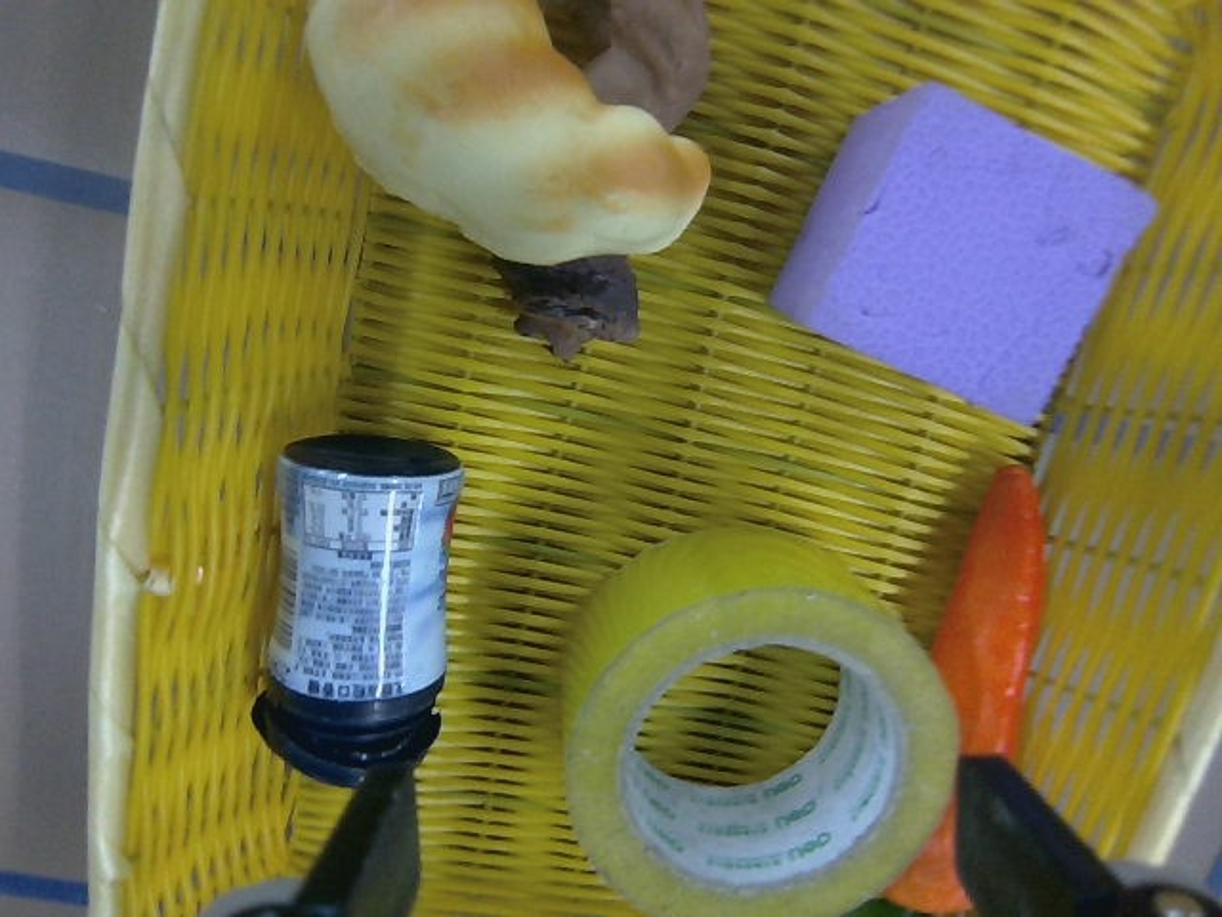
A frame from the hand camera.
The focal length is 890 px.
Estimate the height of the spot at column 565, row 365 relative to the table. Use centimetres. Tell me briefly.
It's 0.0 centimetres up.
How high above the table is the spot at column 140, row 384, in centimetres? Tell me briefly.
Its height is 7.4 centimetres.
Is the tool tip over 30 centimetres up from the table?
Nope
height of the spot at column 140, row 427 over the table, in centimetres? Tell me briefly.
It's 7.4 centimetres up.
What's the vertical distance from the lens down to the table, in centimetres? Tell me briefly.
It's 27.5 centimetres up.
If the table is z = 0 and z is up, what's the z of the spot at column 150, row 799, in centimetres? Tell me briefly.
Its height is 6.8 centimetres.
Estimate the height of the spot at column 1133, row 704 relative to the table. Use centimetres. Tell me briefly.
Its height is 6.2 centimetres.
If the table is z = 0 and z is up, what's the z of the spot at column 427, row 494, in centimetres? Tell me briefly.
It's 4.7 centimetres up.
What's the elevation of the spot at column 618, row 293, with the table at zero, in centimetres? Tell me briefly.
Its height is 3.0 centimetres.
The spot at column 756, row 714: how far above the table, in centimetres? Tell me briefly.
Its height is 0.0 centimetres.
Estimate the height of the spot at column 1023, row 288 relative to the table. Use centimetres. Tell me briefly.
It's 6.1 centimetres up.
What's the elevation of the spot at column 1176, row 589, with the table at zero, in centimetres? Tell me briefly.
Its height is 6.1 centimetres.
